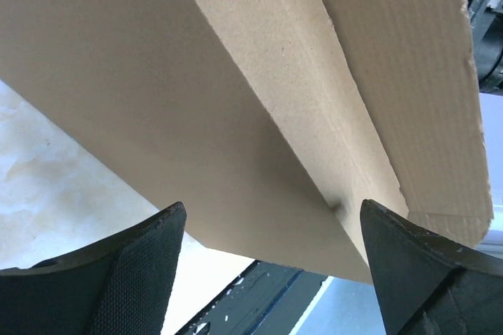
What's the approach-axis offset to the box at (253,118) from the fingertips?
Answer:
about 0.7 cm
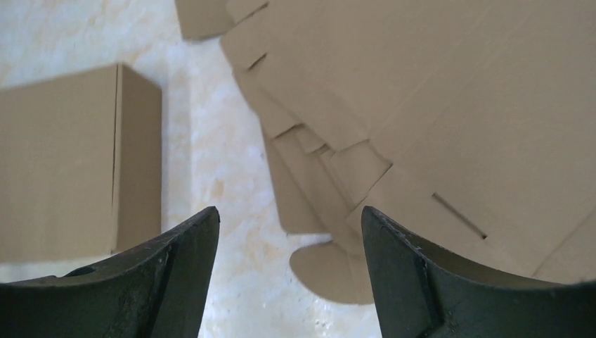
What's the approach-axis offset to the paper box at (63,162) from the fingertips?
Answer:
about 11.2 cm
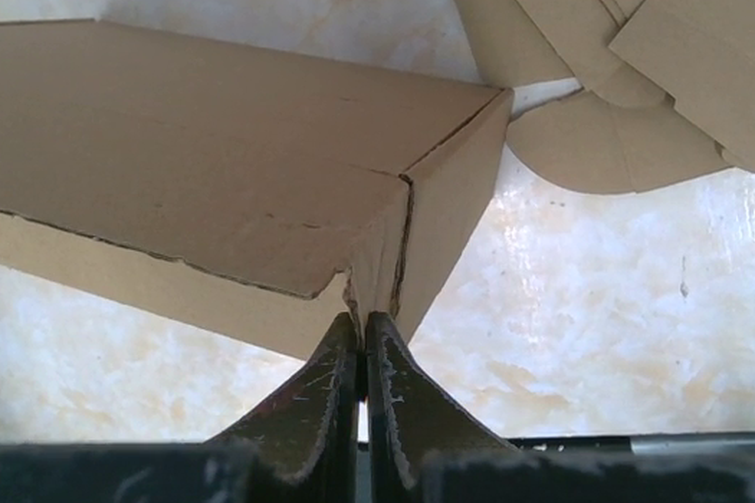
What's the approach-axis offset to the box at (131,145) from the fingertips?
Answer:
about 5.4 cm
